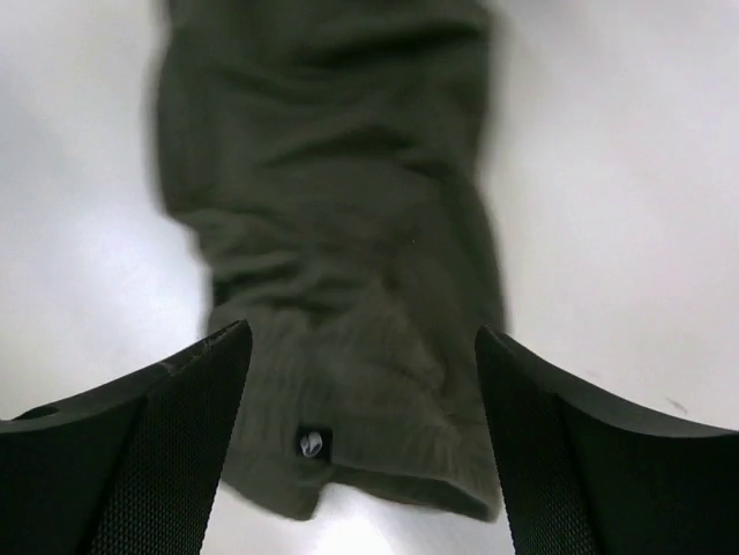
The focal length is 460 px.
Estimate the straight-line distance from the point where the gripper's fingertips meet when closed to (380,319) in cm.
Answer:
11.5

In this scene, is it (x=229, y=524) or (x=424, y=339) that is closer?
(x=424, y=339)

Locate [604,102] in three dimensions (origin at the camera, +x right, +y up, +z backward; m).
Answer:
(0.154, 0.118, -0.309)

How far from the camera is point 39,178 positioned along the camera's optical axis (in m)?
0.316

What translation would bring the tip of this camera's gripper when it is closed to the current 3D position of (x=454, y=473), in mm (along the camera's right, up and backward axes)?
(44, -82, -80)

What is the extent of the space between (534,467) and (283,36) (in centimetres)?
29.4

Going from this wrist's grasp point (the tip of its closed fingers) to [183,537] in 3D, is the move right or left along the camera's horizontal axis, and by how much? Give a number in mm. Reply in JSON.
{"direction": "left", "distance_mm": 38}

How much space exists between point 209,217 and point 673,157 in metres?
0.316

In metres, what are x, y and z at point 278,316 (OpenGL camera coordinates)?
(-0.060, -0.025, -0.270)

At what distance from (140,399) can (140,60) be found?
0.313 m

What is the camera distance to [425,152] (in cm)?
28.9

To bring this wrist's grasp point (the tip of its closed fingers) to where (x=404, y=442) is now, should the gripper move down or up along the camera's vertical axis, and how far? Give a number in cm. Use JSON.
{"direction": "down", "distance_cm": 6.5}

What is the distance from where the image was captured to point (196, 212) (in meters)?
0.299

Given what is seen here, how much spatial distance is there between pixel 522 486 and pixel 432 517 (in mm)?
238

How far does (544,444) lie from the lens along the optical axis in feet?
0.292

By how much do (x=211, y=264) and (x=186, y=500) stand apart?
216 millimetres

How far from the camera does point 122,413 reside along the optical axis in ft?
0.256

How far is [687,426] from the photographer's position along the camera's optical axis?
0.072 meters

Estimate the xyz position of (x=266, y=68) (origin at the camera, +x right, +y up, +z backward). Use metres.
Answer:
(-0.075, 0.135, -0.297)

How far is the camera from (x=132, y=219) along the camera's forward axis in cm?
31.4

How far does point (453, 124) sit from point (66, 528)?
27.8 centimetres

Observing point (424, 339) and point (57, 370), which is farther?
point (57, 370)

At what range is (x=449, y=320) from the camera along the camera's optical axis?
286 mm

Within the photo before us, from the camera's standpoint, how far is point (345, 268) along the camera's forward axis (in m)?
0.280
